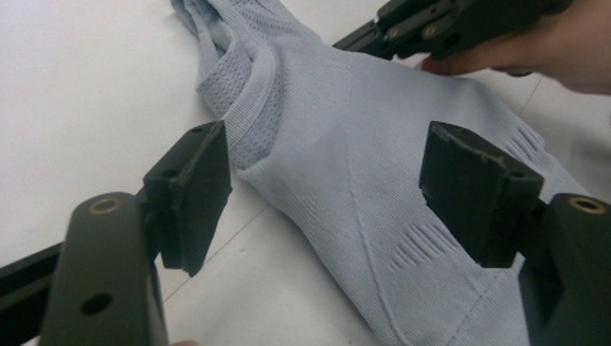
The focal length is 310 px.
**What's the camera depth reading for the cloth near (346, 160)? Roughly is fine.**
16 cm

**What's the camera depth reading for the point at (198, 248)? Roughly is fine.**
9 cm

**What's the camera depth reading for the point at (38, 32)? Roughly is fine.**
19 cm

